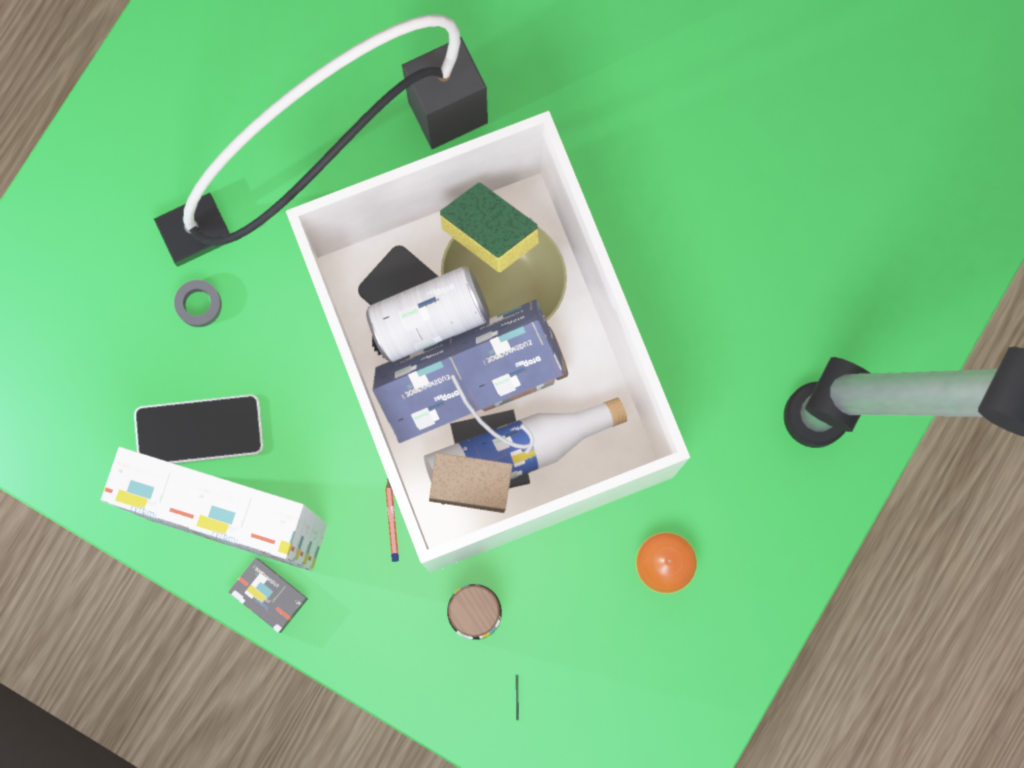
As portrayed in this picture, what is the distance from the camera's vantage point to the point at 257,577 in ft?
7.34

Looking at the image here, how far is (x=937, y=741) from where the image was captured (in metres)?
2.84

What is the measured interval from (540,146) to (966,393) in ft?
2.07

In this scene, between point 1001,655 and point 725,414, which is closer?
point 725,414

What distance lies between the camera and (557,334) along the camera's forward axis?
2.30 m

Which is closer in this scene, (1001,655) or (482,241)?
(482,241)

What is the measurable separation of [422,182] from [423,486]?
35.6 cm

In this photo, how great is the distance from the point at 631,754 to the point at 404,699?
0.26m

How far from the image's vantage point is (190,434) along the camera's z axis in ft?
7.47

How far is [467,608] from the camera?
7.094ft

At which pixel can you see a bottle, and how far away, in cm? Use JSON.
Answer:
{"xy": [545, 433], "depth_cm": 220.9}

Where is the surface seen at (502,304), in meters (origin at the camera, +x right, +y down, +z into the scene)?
(-0.011, -0.089, 2.226)

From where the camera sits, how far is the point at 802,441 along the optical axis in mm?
2259

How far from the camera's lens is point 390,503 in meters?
2.27

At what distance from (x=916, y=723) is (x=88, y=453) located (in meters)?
1.27

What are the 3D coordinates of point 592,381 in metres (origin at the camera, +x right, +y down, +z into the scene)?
(0.093, -0.003, 2.292)

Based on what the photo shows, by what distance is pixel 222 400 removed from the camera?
7.491 feet

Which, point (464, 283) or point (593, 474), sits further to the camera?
point (593, 474)

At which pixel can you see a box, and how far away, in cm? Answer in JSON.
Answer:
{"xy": [470, 482], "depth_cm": 214.0}
